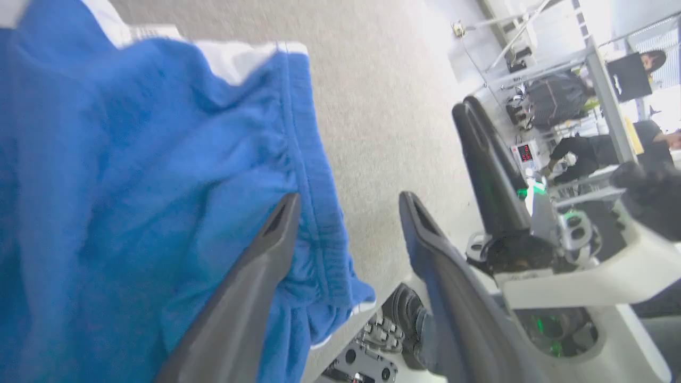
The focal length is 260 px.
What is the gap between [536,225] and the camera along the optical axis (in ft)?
0.506

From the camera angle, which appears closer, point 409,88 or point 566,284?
point 566,284

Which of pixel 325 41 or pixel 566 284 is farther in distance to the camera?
pixel 325 41

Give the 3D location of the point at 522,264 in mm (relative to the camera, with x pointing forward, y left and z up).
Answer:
(155, -112, -50)

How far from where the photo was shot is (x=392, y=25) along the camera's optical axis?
0.362m

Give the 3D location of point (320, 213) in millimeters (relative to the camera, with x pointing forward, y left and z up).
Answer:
(143, 10, -17)

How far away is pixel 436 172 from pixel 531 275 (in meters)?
0.236

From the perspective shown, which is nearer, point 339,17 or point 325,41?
point 325,41

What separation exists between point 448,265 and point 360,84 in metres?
0.239

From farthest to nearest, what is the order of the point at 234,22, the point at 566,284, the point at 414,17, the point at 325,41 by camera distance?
the point at 414,17 → the point at 325,41 → the point at 234,22 → the point at 566,284

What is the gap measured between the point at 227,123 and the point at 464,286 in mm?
133

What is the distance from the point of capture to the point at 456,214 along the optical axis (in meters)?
0.404

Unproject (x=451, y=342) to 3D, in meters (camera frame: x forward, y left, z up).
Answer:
(0.059, -0.026, -0.038)

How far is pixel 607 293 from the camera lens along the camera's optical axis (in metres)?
0.124

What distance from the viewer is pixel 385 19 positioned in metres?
0.352

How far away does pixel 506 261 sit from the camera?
16.0 cm

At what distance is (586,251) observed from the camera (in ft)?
0.458

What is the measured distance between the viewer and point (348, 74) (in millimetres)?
264

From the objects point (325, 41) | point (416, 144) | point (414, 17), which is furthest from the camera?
point (414, 17)

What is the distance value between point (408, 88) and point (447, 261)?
1.059 ft

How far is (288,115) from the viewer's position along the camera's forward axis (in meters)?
0.156

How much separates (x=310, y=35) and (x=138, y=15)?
135mm

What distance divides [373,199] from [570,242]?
0.156m
